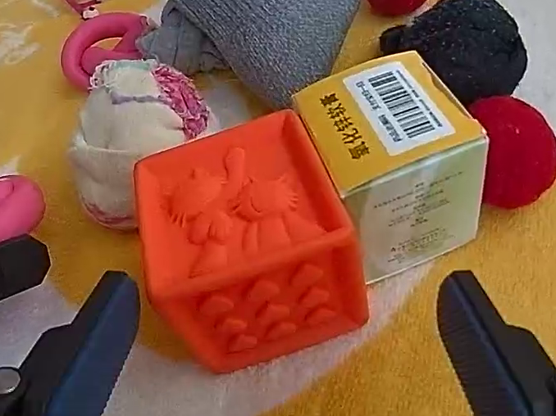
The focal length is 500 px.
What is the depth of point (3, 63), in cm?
33.0
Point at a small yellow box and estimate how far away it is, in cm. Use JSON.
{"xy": [403, 154], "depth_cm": 12.8}
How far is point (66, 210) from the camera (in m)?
0.214
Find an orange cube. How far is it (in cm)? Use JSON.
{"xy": [248, 236], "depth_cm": 12.5}
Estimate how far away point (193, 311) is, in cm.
12.5
